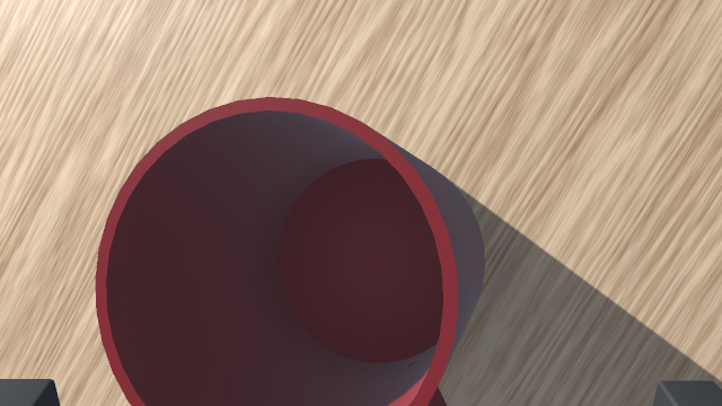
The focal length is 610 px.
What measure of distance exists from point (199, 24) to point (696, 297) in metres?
0.22

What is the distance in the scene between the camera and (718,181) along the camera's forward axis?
0.21 m

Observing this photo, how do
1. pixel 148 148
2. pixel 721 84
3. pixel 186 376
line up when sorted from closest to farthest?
pixel 186 376, pixel 721 84, pixel 148 148

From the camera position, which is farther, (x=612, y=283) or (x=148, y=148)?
(x=148, y=148)

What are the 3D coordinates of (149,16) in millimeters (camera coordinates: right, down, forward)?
(-93, -82, 268)

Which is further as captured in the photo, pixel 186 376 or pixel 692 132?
pixel 692 132

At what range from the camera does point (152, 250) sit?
160 millimetres

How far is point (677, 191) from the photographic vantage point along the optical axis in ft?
0.70

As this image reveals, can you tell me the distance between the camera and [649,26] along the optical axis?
0.712ft

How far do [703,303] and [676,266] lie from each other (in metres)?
0.01

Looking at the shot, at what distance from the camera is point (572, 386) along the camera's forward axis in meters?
0.22

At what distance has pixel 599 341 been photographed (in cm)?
21.8

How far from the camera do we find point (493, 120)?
0.23 meters

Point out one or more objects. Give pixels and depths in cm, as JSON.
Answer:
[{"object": "mug", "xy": [284, 265], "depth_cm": 24.4}]

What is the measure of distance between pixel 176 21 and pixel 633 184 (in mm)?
198

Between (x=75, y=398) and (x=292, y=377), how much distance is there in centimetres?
13.3

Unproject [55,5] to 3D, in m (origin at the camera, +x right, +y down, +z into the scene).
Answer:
(-0.141, -0.092, 0.280)

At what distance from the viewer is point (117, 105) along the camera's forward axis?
27.1 cm
